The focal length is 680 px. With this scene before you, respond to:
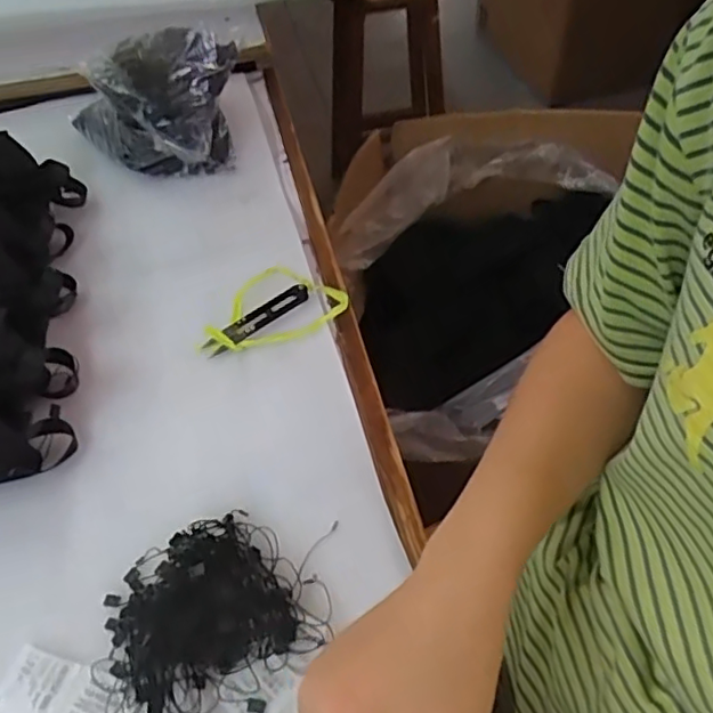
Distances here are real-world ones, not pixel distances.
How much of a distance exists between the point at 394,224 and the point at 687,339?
0.67 metres

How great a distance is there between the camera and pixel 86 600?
0.44m

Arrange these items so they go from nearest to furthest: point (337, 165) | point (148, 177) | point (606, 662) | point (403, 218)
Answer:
point (606, 662), point (148, 177), point (403, 218), point (337, 165)

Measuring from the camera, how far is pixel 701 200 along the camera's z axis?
0.29m

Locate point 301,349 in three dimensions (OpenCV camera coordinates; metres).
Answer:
(-0.046, -0.006, 0.570)

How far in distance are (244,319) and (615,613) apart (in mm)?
364

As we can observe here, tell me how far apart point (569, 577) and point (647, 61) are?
6.888 ft

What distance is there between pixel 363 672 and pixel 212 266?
456mm

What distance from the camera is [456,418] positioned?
0.67 meters

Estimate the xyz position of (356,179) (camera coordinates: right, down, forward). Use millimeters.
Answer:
(0, -254, 974)

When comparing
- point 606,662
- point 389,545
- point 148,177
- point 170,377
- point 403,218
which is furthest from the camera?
point 403,218

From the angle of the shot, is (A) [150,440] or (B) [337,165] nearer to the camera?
(A) [150,440]

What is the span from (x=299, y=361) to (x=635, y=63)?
1946mm

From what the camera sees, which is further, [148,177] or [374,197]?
[374,197]

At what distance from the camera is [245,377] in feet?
1.81

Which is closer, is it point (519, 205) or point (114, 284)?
point (114, 284)

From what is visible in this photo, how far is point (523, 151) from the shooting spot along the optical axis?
1.13m

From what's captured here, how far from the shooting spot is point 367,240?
908mm

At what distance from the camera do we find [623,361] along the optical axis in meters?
0.38

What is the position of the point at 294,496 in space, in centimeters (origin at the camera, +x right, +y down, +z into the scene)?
(-4.4, 9.9, 48.4)

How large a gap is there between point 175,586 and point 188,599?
1.4 cm

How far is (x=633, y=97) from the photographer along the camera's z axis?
2047 mm

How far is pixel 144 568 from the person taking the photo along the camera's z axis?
45.3cm
